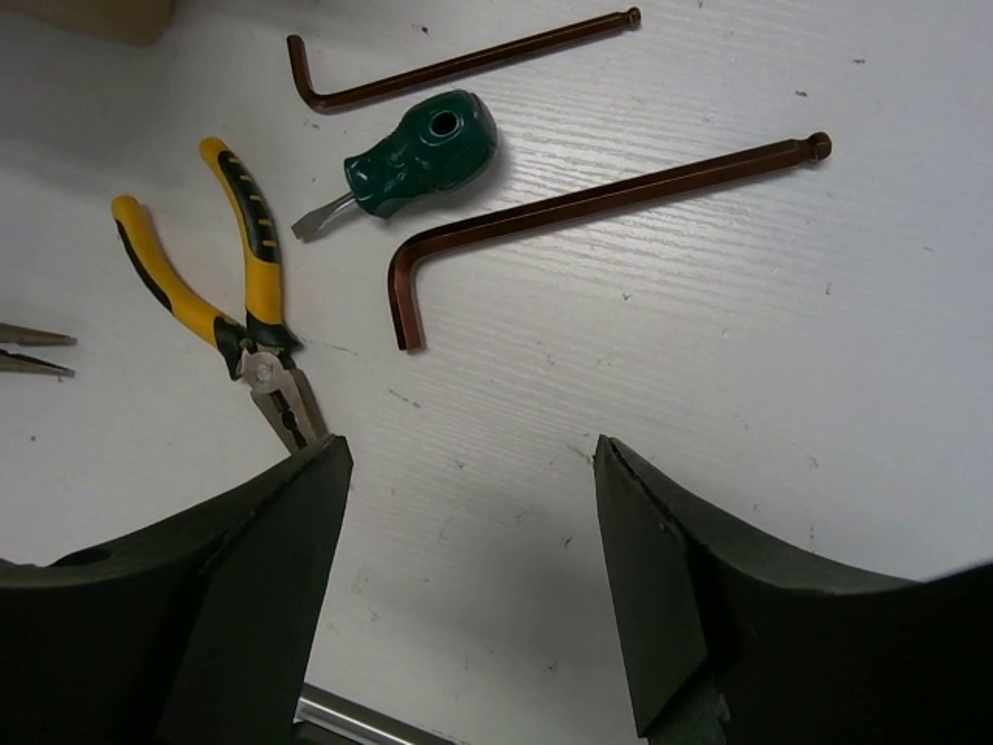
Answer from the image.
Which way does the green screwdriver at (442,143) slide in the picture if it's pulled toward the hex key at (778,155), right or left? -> right
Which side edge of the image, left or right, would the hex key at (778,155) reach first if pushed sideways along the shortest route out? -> right
